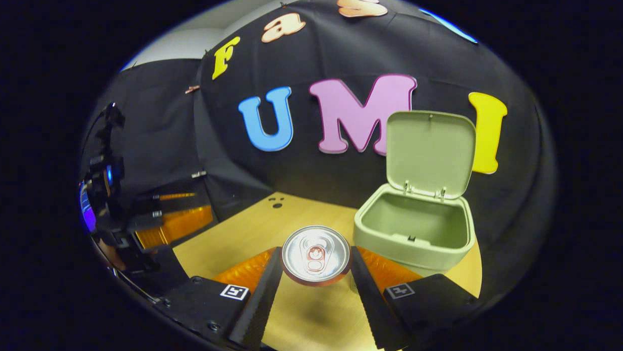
Depth reading at the pop can at (315, 253), in millimeters?
Answer: 110
Please tell me the depth of the garbage bin at (416, 232) as seen from the camera. Answer in millimeters.
Answer: 351
Which lies at a shorter distance from the camera: the point at (229, 273) or the point at (335, 186)?
Answer: point at (229, 273)
For the point at (327, 118) and the point at (264, 257), which is farther from the camera?
Answer: point at (327, 118)
I'm wondering how far the pop can at (315, 253) is from the garbage bin at (416, 232). Answer in millimeters.
Answer: 389
Which one is deeper in the image, the point at (206, 274) or the point at (409, 281)?
Answer: point at (206, 274)
How far does the camera sit from the point at (199, 153), in millimeters?
Answer: 791
